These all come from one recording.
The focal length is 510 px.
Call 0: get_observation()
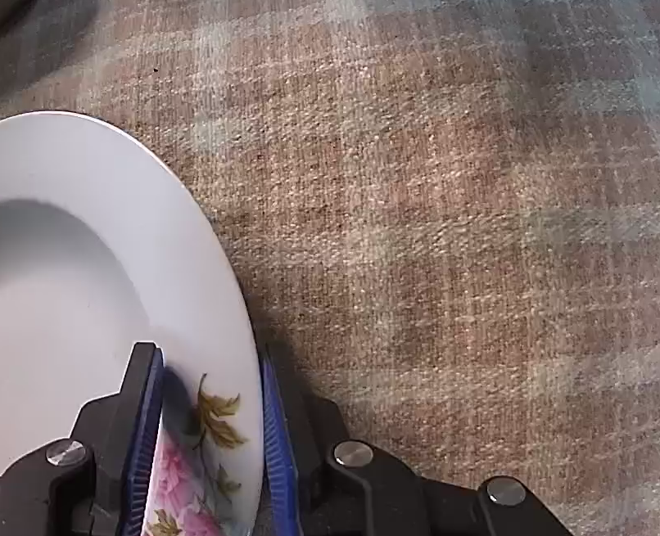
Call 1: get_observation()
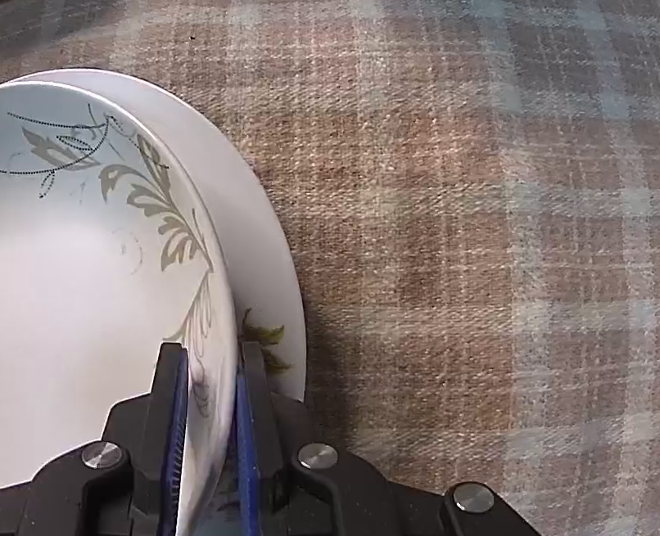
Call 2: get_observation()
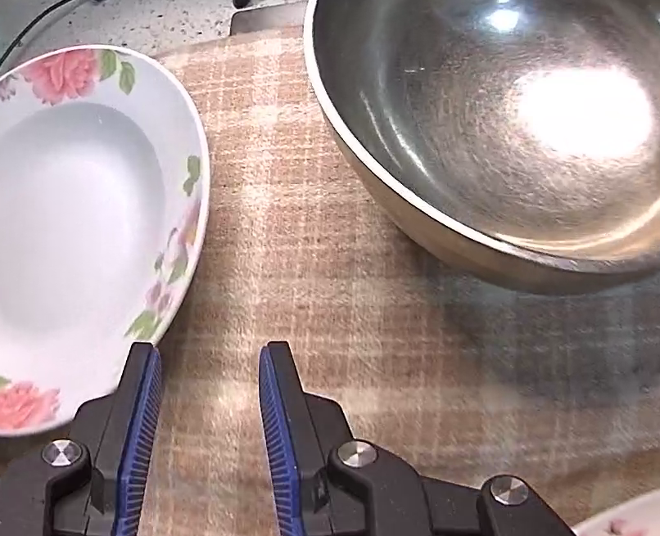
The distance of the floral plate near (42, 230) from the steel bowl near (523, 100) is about 214 millimetres.
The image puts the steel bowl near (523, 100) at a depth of 165 millimetres.
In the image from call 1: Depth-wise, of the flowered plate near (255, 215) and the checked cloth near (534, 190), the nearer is the flowered plate.
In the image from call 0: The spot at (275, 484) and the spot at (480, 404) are 65 millimetres apart.
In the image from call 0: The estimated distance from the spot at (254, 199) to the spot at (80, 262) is 58 millimetres.
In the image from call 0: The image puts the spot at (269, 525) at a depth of 134 millimetres.
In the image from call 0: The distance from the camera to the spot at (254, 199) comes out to 151 millimetres.
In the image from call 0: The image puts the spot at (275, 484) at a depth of 84 millimetres.
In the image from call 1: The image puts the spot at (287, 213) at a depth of 168 millimetres.
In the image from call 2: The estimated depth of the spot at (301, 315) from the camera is 183 millimetres.
